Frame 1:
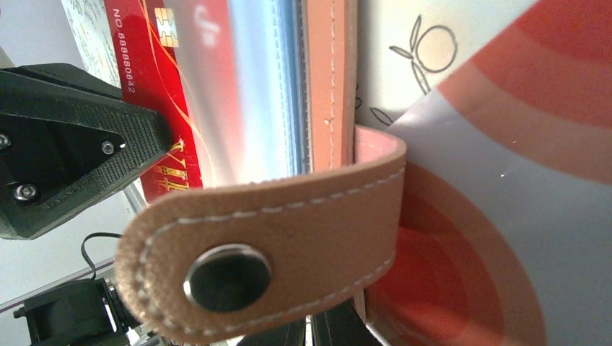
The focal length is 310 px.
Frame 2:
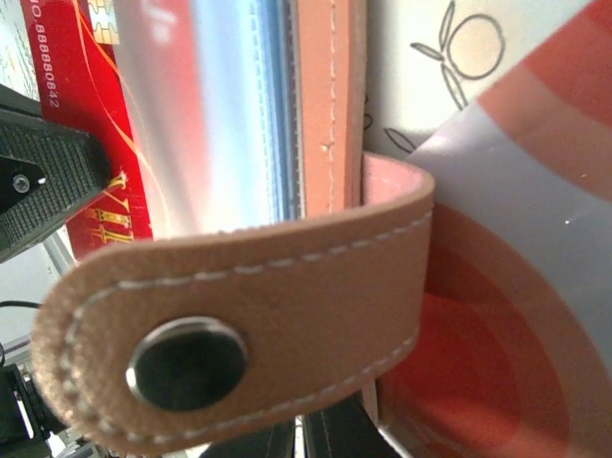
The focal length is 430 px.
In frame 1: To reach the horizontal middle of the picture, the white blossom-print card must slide left.
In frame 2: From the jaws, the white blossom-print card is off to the right as seen in the photo.
